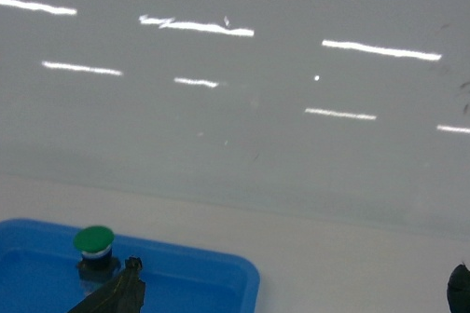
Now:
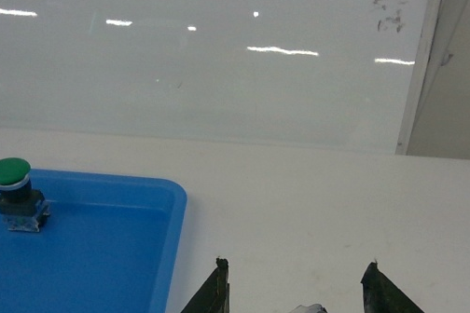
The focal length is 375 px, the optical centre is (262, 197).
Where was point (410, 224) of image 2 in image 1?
out of view
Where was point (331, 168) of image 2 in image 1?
[409, 253]
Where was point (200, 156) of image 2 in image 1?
[272, 229]
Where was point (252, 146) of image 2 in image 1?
[324, 223]
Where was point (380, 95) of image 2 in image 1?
[464, 179]
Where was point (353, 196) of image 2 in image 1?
[436, 288]
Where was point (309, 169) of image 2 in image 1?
[384, 252]
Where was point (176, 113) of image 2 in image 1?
[250, 184]
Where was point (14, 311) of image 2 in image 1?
out of view
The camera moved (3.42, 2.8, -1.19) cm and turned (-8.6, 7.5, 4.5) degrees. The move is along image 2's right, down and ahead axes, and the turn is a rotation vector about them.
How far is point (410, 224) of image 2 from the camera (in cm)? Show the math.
Same point in image 1: out of view, so can't triangulate
Depth by eye ~ 49.1 cm
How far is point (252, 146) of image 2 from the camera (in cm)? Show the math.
Same point in image 1: (324, 223)
Lens distortion: small
Corrected for the turn = (324, 223) rotated by (8.6, -7.5, -4.5) degrees = (274, 164)
Disparity in x = 274 - 252 = 22 px
Pixels from centre = 274 - 262 = 12 px
Depth = (focal length * move right - pixels from centre * move ahead) / disparity = (375 * 3.42 - 12 * (-1.19)) / 22 = (1282.5 - (-14.28)) / 22 = 1296.78 / 22 = 58.9 cm
